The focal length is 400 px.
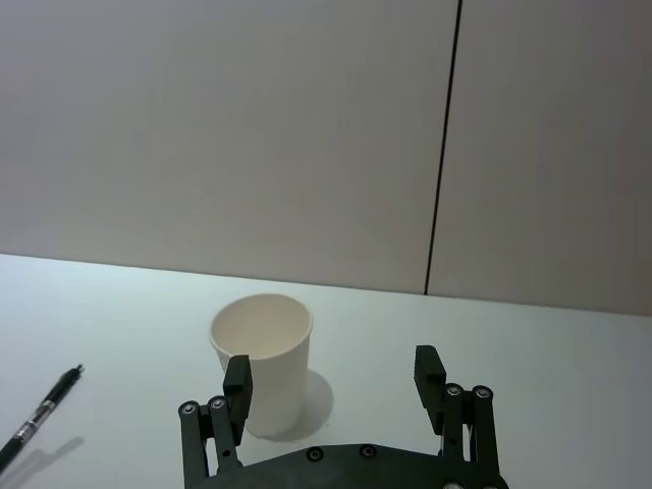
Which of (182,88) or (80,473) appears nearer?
(80,473)

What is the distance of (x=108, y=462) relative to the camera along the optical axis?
404mm

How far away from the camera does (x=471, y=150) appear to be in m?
0.524

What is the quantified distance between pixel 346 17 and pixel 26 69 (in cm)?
46.2

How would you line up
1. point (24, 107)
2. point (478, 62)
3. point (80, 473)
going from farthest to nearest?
point (24, 107) > point (478, 62) > point (80, 473)

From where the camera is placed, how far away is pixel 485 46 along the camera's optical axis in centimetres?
46.9

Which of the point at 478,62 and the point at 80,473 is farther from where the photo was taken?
the point at 478,62

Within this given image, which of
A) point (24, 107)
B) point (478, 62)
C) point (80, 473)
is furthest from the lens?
point (24, 107)

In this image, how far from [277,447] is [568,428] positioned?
0.330 meters

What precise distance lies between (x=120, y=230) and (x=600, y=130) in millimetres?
720

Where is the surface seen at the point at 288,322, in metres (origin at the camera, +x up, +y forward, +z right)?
(-0.080, 0.413, -0.040)

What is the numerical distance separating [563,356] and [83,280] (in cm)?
74.7

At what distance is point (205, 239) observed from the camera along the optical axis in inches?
25.80

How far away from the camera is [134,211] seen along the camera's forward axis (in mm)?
654

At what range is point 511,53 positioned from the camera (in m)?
0.467

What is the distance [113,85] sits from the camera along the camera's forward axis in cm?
56.4

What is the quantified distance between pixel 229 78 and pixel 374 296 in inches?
14.87

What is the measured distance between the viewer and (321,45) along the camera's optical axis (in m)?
0.499

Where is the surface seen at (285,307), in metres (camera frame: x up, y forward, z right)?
(-0.064, 0.410, -0.043)

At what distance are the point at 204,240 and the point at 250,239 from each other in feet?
0.263

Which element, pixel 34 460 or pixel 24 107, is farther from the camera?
pixel 24 107

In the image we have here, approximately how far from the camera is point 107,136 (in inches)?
23.69

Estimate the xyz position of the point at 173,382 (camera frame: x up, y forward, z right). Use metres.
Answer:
(-0.172, 0.496, -0.192)
